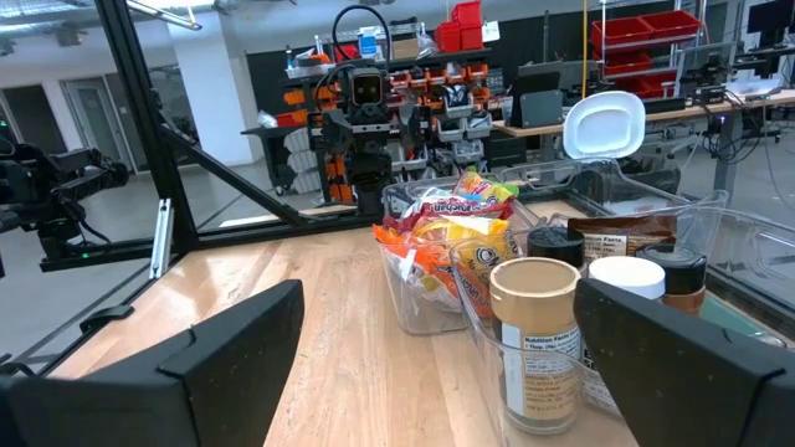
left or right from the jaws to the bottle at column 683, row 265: right
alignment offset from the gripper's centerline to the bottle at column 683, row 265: right: 0.180 m, then down: 0.063 m
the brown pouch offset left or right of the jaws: right: 0.162 m
